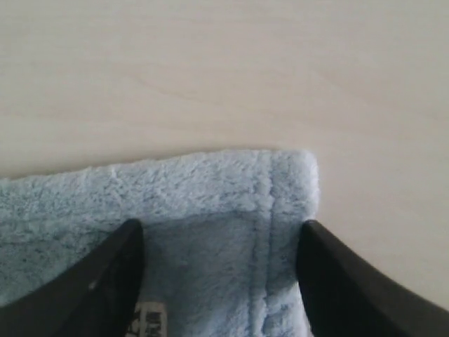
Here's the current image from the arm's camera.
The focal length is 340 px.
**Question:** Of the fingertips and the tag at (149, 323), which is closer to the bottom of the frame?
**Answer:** the tag at (149, 323)

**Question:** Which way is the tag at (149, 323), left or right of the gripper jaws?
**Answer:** left

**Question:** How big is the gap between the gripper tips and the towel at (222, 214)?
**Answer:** about 1.1 centimeters

